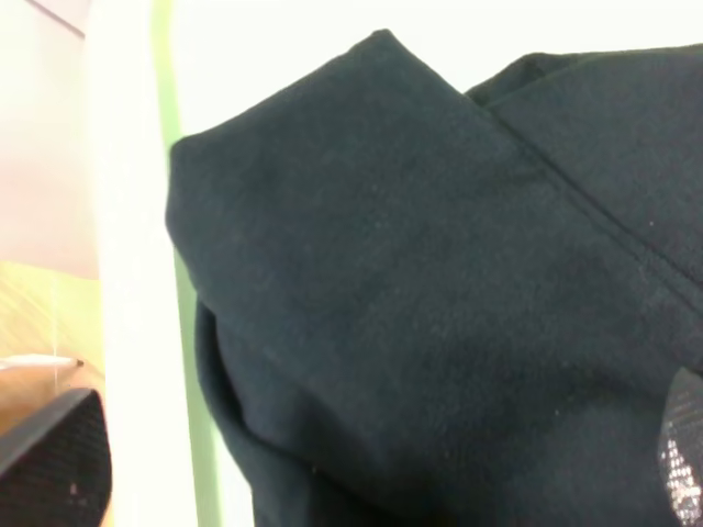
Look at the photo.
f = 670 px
(1) How far away from the viewer does pixel (162, 121) sit? Answer in centimetres. Answer in JSON.
Solution: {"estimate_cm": 27.9}
(2) Going by depth from the camera, is pixel (110, 187) the nearer one relative to pixel (448, 66)? Answer in JSON.
Solution: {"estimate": false}
(3) camera to pixel (120, 181) distance pls
Answer in centimetres. Answer in JSON.
Solution: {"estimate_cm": 28.1}
(4) From the camera's point of view, is pixel (127, 30) more than 20 cm away? Answer in JSON.
Solution: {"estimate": true}
(5) Can you measure pixel (618, 17) to pixel (127, 30)? Answer in centimetres. Answer in JSON.
Solution: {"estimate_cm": 20.1}
(6) Work out how far pixel (618, 17) is from the camera's viewpoint. Answer in centimetres. Answer in JSON.
Solution: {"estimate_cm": 22.1}
(7) Camera distance of pixel (149, 395)? Answer in centimetres. Answer in JSON.
Solution: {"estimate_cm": 25.6}
